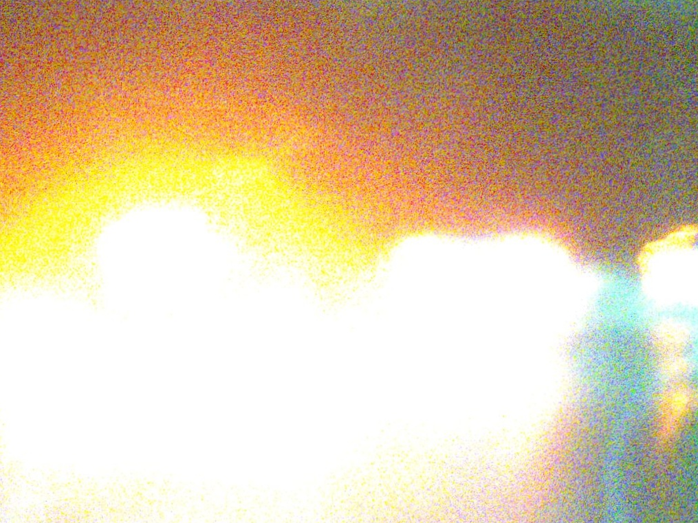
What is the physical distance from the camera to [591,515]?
41.8ft

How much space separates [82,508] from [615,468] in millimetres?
4291

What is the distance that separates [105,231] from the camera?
1170 cm

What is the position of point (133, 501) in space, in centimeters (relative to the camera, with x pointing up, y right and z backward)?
(-120, -108, -1181)

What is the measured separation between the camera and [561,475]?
15.0m

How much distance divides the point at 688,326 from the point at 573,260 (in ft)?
42.4

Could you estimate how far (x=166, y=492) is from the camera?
11613mm

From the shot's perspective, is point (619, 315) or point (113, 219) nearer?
point (113, 219)

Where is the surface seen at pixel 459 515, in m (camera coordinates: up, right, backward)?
(-1.36, 0.59, -12.76)

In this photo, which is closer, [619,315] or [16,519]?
[16,519]

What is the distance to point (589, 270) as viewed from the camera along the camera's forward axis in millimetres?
30168

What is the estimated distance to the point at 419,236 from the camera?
27819 millimetres

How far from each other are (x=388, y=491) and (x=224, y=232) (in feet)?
7.94

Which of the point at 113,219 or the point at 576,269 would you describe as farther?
the point at 576,269

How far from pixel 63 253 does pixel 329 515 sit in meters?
1.93

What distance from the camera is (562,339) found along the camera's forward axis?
27530mm

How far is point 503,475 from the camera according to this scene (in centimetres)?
1527

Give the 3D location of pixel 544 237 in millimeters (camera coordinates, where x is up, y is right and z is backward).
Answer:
(289, 2333, -28294)

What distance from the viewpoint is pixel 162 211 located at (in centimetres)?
1190

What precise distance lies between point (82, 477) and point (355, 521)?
4.70 ft

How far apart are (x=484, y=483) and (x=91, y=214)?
12.2 feet
